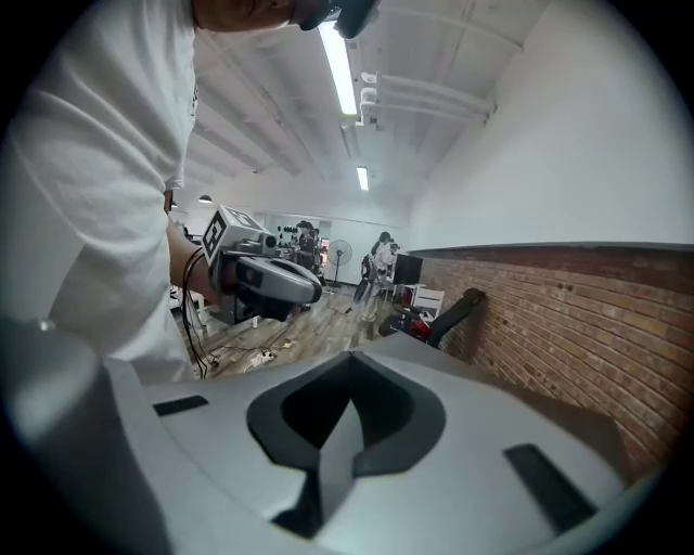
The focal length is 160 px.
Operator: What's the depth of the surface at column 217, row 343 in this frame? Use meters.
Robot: 1.427 meters
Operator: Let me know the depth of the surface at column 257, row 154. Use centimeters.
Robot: 366.1 centimeters
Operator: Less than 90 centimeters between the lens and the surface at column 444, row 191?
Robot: No
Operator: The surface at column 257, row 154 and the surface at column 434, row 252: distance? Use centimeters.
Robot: 519.7 centimeters
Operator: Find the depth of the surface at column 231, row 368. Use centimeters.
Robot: 114.7 centimeters
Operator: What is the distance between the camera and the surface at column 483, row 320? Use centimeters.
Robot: 122.1 centimeters
